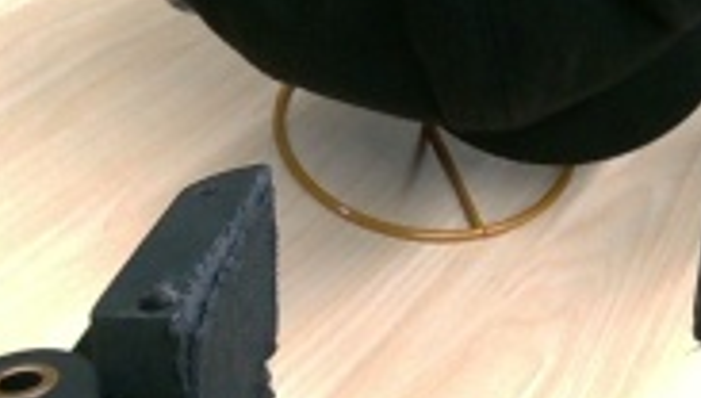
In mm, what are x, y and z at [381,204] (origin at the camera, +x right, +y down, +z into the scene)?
(16, 3, 406)

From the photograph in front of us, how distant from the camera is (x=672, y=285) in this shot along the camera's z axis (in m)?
0.383

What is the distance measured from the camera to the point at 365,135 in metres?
0.437

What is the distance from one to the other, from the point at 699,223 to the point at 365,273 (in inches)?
6.83

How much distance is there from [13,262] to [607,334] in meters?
0.261

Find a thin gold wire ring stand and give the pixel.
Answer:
(419,220)

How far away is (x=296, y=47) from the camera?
277 mm

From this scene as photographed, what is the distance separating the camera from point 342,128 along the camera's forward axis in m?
0.439

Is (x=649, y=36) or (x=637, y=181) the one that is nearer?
(x=649, y=36)

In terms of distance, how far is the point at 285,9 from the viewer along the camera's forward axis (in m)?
0.268

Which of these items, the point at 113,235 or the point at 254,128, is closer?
the point at 113,235

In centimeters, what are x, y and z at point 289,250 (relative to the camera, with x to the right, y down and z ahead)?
(-2.7, 2.3, 38.5)

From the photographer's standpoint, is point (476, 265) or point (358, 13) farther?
point (476, 265)

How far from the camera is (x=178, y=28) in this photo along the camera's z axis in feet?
1.589

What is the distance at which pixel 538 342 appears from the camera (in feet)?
1.181

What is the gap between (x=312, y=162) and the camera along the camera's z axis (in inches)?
16.58

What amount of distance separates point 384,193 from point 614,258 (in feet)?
0.380

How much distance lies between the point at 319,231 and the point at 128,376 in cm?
32.2
